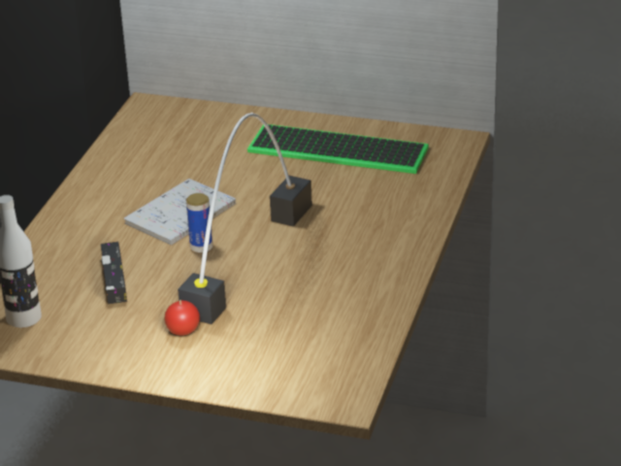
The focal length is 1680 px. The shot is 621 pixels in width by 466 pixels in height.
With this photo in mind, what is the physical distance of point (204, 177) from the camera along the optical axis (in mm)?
4120

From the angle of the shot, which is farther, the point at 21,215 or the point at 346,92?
the point at 21,215

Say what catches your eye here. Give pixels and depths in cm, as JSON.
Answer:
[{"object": "can", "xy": [198, 221], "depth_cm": 378.8}, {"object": "bottle", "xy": [16, 271], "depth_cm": 354.4}]

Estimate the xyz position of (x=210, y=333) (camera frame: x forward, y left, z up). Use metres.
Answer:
(3.580, 0.213, -0.213)

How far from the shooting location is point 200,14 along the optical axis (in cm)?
431.1

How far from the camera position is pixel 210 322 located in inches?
141.80

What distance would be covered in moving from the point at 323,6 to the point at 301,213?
581mm

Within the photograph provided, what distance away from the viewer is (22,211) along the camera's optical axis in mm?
5016

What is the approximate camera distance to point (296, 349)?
11.562ft

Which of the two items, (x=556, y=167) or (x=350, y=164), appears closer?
(x=350, y=164)

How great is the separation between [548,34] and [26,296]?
3.643m

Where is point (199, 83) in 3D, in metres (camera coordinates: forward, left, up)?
(4.427, 0.292, 0.391)

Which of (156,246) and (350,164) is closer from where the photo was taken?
(156,246)

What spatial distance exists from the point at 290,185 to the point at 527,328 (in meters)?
1.432

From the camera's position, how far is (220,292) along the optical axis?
3608 millimetres

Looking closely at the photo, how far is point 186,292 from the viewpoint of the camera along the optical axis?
358.6cm

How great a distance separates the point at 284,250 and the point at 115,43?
4.290ft

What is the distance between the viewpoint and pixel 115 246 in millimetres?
3802
